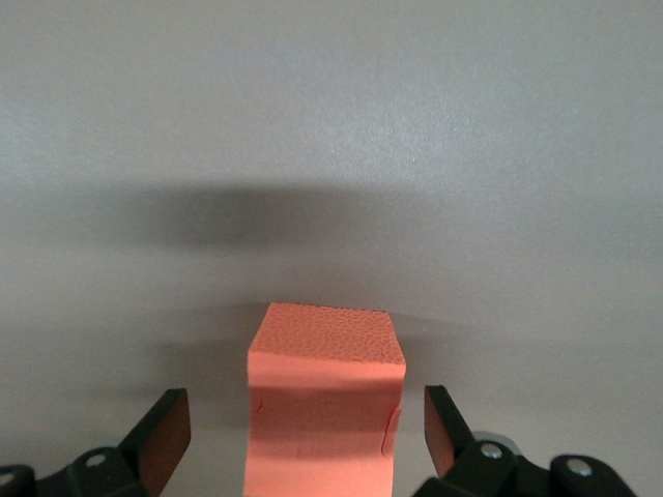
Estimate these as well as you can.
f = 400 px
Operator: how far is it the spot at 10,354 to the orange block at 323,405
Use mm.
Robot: That's roughly 164 mm.
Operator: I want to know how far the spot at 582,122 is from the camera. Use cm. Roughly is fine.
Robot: Around 18 cm.
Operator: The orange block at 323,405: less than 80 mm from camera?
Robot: no
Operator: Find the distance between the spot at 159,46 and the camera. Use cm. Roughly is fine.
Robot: 17 cm, roughly.
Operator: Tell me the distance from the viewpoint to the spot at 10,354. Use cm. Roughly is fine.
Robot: The spot at 10,354 sits about 20 cm away.
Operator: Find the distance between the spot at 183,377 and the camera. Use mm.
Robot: 204 mm or so.
